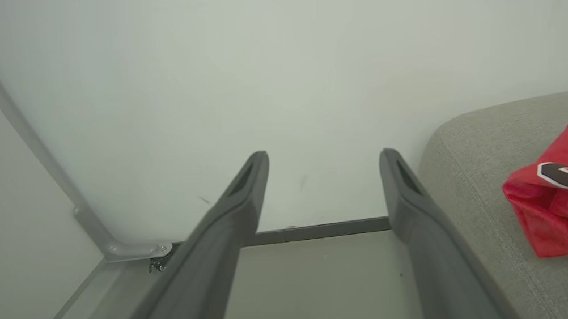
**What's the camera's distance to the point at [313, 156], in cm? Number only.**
61.6

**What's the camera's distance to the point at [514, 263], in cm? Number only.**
23.7

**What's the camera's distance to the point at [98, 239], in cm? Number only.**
80.6

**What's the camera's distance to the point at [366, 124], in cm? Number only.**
55.1

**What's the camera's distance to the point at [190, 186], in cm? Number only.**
72.3

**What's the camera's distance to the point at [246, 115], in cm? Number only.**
58.7

